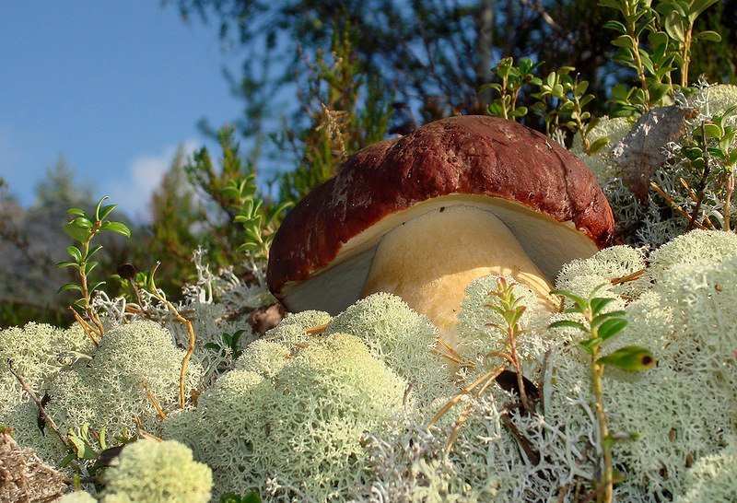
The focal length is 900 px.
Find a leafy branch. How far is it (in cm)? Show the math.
Location: (598, 364)
Opposite edges: (596, 288), (611, 500)
Span in the image = √((611 - 596)² + (500 - 288)²) = 213 px
Physical span ≈ 5.8 cm
Depth = focal length × physical span / span in the image = 900 × 5.8 / 213 = 24.5 cm
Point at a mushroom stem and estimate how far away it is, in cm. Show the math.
Location: (450, 262)
Opposite edges: (370, 269), (529, 258)
Span in the image = √((529 - 370)² + (269 - 258)²) = 159 px
Physical span ≈ 6.2 cm
Depth = focal length × physical span / span in the image = 900 × 6.2 / 159 = 35.1 cm
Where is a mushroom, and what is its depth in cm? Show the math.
Location: (441, 221)
Opposite edges: (270, 257), (599, 188)
Span in the image = √((599 - 270)² + (257 - 188)²) = 336 px
Physical span ≈ 12.7 cm
Depth = focal length × physical span / span in the image = 900 × 12.7 / 336 = 34.0 cm
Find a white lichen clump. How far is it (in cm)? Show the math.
Location: (294, 420)
Opposite edges: (167, 437), (404, 383)
Span in the image = √((404 - 167)² + (437 - 383)²) = 243 px
Physical span ≈ 7.2 cm
Depth = focal length × physical span / span in the image = 900 × 7.2 / 243 = 26.7 cm
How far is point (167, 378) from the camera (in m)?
0.31
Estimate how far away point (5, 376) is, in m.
0.32
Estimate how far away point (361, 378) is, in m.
0.27
